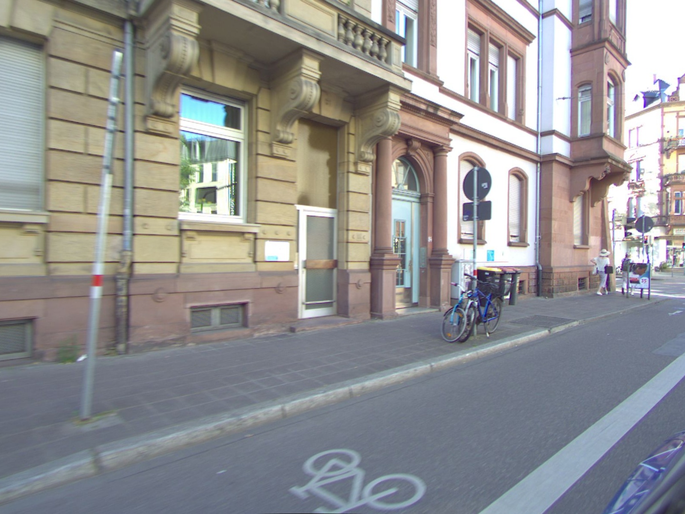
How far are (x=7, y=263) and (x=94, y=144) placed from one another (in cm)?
179

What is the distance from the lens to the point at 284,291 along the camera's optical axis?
745 cm

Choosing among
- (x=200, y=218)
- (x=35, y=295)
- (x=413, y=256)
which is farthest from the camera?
(x=413, y=256)

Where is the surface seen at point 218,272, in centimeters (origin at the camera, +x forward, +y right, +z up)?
(655, -195, -23)

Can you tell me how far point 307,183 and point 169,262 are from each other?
3199mm

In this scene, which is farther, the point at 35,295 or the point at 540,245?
the point at 540,245

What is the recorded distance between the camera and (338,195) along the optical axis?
29.1 feet

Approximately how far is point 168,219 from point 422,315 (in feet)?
18.8

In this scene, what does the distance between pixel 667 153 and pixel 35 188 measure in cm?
5427

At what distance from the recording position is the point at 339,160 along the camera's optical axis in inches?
348

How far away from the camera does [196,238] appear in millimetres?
6355

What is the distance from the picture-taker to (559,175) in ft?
50.5

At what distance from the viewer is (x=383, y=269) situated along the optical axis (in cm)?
921

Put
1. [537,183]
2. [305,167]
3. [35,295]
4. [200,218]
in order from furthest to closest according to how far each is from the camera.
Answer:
1. [537,183]
2. [305,167]
3. [200,218]
4. [35,295]

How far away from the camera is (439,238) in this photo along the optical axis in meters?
10.8

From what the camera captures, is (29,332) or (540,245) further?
(540,245)

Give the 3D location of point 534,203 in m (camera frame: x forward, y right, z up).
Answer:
(15.29, 6.63, 1.80)

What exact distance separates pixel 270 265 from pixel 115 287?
252 centimetres

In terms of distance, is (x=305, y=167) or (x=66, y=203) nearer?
(x=66, y=203)

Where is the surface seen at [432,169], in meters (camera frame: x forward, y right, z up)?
(10.86, 2.24, 2.11)

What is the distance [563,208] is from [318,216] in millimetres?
11017

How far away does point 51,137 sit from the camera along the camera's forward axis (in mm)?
5084

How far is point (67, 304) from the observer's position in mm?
5215
